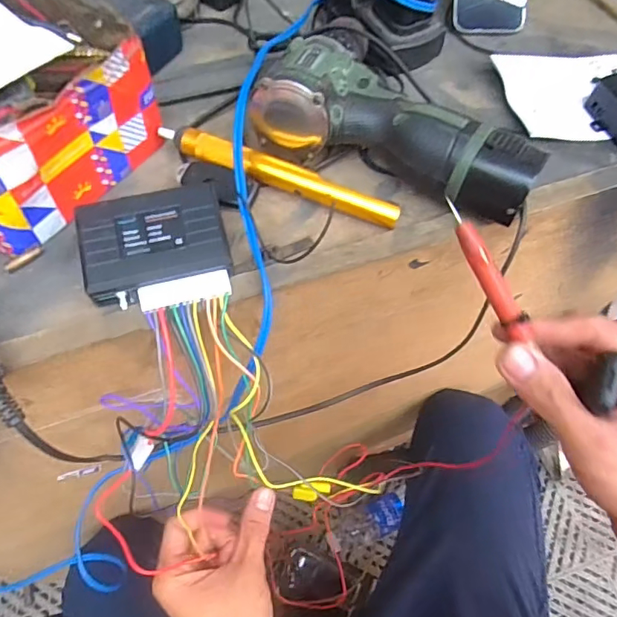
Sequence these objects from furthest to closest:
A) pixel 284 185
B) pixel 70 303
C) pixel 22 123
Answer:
pixel 284 185 → pixel 70 303 → pixel 22 123

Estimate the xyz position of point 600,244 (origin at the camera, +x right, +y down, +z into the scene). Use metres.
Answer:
(0.271, -0.059, 0.456)

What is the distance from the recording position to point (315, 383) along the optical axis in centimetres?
47.9

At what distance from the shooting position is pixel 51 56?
307mm

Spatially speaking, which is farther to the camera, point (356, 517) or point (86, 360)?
point (356, 517)

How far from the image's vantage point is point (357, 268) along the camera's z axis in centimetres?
32.5

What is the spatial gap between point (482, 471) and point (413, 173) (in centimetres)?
37.5

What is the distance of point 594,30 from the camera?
1.594ft

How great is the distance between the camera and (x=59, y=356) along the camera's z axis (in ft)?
0.914

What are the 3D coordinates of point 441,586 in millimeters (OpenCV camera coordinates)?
(138, 289, 510)

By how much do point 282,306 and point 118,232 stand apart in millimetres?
110

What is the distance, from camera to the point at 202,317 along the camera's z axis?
29.5 cm

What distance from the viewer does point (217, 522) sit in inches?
16.53

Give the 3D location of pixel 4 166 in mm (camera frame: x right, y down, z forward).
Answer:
(-169, -79, 272)

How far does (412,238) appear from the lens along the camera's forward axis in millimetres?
332

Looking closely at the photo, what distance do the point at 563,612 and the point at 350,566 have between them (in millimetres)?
365

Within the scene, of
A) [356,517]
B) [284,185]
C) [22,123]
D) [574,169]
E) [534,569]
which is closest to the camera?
[22,123]

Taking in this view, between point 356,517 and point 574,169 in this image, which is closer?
point 574,169

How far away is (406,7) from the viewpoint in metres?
0.416

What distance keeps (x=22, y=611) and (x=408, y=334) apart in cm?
77.3

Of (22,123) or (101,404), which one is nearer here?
(22,123)

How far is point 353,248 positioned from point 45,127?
19.6 cm

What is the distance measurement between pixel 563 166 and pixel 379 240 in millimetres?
171
